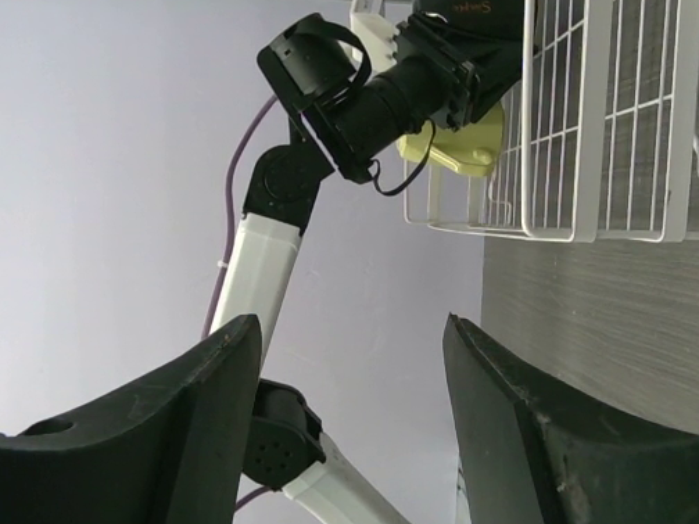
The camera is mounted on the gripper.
When the surface at (104,10) and the surface at (222,334) are compared by distance to the camera, the closer is the surface at (222,334).
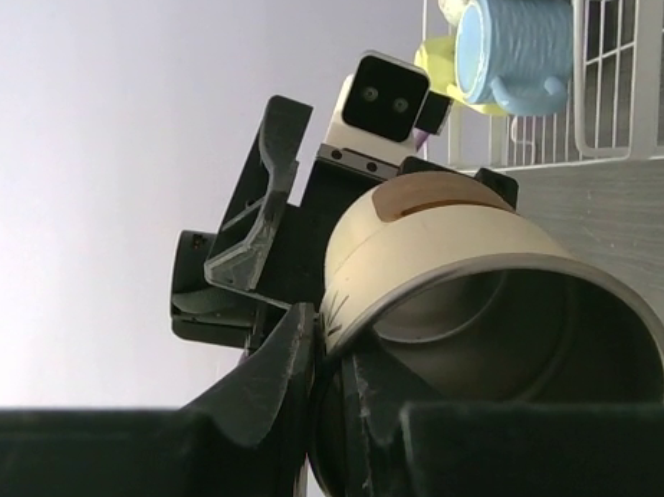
When the surface at (95,131) and the surface at (472,348) are compared by distance to the camera, the closer is the surface at (472,348).
